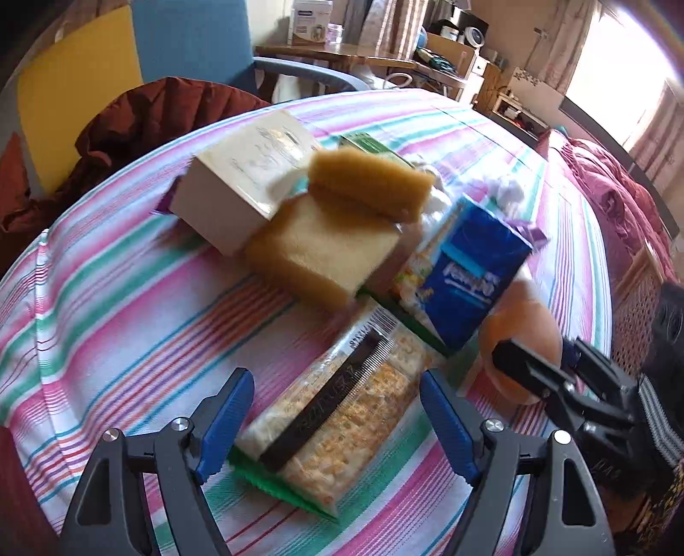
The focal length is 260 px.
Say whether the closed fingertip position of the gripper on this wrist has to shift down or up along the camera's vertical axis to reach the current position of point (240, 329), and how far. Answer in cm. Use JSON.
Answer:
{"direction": "up", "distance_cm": 1.9}

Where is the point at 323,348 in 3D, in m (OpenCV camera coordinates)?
(-0.006, 0.025, 0.135)

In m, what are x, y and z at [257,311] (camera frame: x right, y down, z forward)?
(-0.044, 0.006, 0.141)

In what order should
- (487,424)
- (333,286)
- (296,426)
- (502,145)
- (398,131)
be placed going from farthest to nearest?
(502,145), (398,131), (333,286), (296,426), (487,424)

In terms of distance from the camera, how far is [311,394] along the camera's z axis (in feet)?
0.320

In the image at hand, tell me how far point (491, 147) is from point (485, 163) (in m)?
0.101

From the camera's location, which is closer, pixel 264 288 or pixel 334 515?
pixel 334 515

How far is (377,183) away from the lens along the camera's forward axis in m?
0.127

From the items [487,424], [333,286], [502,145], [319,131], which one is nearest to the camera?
[487,424]

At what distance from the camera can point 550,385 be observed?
93 mm

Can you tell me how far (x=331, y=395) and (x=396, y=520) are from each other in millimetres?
76

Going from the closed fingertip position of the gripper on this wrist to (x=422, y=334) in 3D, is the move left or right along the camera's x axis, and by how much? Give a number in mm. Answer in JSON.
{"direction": "right", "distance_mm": 43}

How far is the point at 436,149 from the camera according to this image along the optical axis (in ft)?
0.938

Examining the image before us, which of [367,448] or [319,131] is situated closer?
[367,448]

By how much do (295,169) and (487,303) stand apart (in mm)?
132

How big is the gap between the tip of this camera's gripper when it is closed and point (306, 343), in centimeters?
2.0

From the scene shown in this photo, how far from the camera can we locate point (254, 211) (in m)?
0.119

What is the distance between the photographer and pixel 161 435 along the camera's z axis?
6.2 centimetres

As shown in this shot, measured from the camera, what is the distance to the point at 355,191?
131 millimetres

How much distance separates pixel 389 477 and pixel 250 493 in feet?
0.216

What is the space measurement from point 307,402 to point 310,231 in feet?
0.270

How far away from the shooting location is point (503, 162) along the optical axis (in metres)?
0.324

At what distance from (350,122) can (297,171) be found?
0.214m

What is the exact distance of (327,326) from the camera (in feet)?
0.466

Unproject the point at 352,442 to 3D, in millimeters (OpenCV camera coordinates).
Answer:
(6, 56, 93)

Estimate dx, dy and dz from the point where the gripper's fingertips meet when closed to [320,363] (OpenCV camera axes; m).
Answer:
(-0.006, -0.009, -0.026)

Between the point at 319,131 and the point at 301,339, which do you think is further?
the point at 319,131
